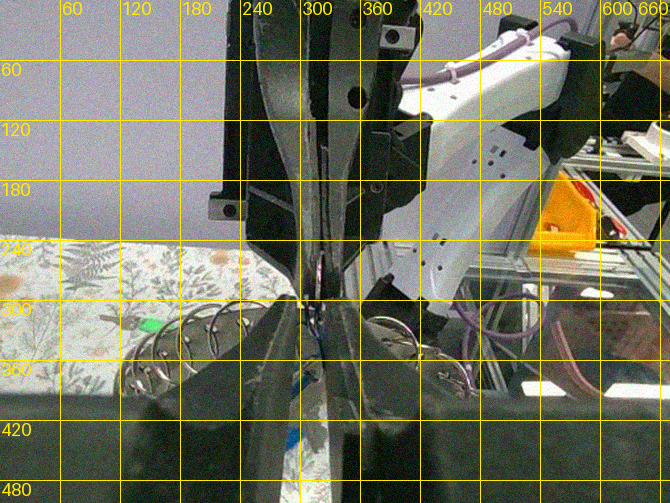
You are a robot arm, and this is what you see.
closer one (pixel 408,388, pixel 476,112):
Pixel 408,388.
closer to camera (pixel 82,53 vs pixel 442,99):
Pixel 442,99.
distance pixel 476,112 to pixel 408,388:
14.1 in.
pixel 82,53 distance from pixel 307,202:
26.6 in.
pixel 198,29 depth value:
26.7 in.
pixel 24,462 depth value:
1.2 in.
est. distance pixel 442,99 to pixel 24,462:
15.3 in.
